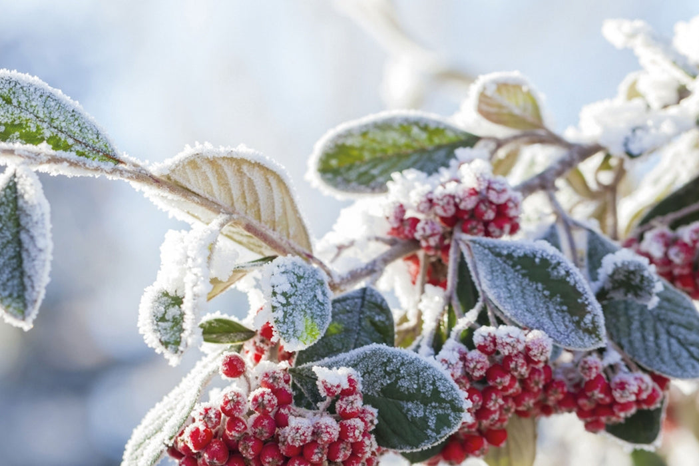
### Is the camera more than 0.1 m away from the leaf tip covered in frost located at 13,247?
yes

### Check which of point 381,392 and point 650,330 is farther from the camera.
Between point 381,392 and point 650,330, the greater distance from the camera belongs to point 650,330.

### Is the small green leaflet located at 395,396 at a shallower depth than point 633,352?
yes

